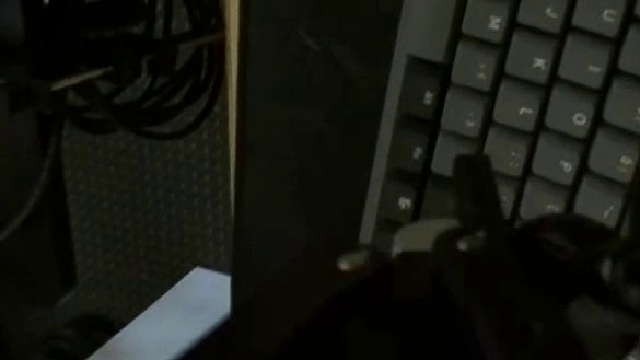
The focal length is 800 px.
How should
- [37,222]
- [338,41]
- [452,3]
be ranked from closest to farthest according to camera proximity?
[452,3], [338,41], [37,222]

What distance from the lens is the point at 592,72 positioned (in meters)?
0.26

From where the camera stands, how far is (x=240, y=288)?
1.351 ft

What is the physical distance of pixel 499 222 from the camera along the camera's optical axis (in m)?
0.14

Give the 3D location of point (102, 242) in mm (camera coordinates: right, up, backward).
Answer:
(-407, -115, -1612)

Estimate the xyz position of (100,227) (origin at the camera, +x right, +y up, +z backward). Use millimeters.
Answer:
(-409, -86, -1599)

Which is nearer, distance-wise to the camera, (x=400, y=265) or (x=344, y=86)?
(x=400, y=265)

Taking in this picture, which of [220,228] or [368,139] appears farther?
[220,228]

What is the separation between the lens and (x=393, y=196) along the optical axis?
32.2cm

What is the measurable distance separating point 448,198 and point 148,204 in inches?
49.69

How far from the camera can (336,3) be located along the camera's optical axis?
0.32 m

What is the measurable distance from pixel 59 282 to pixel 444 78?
0.33 meters

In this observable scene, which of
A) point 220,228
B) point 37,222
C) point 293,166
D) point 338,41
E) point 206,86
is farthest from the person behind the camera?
point 220,228

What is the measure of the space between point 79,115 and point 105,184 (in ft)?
3.35

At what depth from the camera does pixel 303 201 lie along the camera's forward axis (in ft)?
1.22

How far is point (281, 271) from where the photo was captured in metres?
0.40

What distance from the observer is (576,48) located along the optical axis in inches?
10.14

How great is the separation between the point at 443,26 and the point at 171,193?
4.068 feet

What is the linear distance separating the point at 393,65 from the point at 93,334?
1516 millimetres

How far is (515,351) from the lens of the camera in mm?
93

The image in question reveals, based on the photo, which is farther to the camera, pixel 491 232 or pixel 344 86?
pixel 344 86

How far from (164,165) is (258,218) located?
1.10m

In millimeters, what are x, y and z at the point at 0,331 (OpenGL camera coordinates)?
(-666, -315, -1839)
